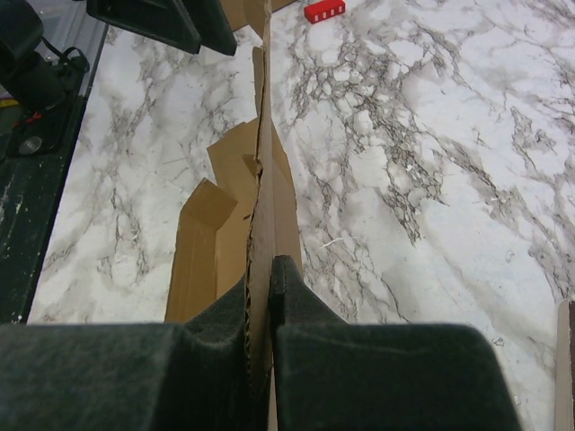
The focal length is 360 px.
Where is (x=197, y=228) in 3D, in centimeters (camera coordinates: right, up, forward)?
(-8.7, -1.1, 33.4)

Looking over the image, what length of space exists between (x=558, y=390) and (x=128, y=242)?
1.293 feet

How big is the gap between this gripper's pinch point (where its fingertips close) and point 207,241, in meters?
0.200

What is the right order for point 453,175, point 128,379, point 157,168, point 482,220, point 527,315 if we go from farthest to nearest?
1. point 157,168
2. point 453,175
3. point 482,220
4. point 527,315
5. point 128,379

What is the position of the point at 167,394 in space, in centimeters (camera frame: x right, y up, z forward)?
(-1.1, -1.5, 3.1)

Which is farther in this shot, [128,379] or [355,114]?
[355,114]

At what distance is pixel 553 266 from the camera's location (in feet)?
0.997

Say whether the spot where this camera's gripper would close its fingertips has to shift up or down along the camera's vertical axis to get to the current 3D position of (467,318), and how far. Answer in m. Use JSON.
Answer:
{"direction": "down", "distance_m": 0.065}

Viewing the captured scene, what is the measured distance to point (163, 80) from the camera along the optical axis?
50.5 centimetres

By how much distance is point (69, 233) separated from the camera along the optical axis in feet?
1.258

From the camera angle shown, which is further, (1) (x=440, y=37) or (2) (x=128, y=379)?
(1) (x=440, y=37)

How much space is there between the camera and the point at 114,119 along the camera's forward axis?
1.551ft

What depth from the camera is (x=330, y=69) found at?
0.473m

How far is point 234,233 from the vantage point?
34.8 centimetres

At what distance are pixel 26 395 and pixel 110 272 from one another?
1.180 ft

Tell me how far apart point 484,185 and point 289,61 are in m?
0.304

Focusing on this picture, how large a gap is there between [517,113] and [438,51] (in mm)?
139

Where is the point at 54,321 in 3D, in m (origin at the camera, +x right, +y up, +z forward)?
(-0.223, -0.099, 0.332)

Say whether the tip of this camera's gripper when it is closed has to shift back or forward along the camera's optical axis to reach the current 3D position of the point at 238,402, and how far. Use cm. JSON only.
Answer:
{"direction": "back", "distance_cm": 8.8}

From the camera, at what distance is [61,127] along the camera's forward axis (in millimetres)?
469

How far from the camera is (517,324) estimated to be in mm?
283

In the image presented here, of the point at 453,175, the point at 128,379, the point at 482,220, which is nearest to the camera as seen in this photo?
the point at 128,379

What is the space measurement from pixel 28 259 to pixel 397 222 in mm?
387

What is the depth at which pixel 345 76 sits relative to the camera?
462 millimetres

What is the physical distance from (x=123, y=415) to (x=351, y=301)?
0.964 feet

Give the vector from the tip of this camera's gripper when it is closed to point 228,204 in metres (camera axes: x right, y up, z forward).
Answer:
(-0.054, 0.031, 0.208)
